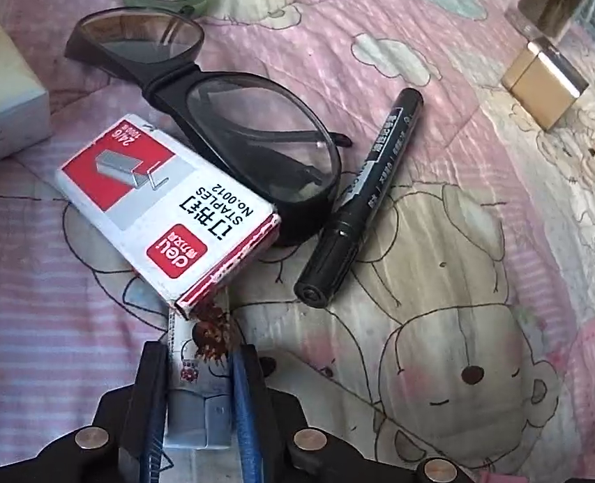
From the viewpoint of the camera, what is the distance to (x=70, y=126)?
147mm

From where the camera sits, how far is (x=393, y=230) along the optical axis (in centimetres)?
17.5

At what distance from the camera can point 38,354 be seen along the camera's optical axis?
0.107m

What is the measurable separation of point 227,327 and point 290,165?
2.76 inches

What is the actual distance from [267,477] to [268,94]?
5.48 inches

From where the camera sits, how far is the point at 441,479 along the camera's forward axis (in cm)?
7.2

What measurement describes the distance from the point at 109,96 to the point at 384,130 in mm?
122

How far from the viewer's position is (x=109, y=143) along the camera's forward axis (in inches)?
5.00

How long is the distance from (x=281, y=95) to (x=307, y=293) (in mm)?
79

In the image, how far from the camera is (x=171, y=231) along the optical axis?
0.114 m

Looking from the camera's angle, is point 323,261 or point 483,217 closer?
point 323,261

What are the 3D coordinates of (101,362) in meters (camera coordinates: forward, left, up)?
(0.113, 0.056, -0.036)

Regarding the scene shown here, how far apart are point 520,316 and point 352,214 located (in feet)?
0.318

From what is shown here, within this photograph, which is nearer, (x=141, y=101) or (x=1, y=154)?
(x=1, y=154)

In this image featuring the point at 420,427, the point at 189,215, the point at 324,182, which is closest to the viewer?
the point at 189,215

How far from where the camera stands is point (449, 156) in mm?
214

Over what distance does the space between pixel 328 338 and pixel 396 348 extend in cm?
2.7

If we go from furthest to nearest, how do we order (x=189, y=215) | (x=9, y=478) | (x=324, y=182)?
(x=324, y=182) → (x=189, y=215) → (x=9, y=478)

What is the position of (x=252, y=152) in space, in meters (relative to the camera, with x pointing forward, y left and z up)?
(0.158, 0.016, 0.033)

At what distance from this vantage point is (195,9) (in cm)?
20.0

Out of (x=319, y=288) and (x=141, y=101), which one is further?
(x=141, y=101)

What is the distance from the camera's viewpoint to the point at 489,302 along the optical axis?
175 millimetres

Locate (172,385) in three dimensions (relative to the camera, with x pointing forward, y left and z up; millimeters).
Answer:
(109, 33, -40)
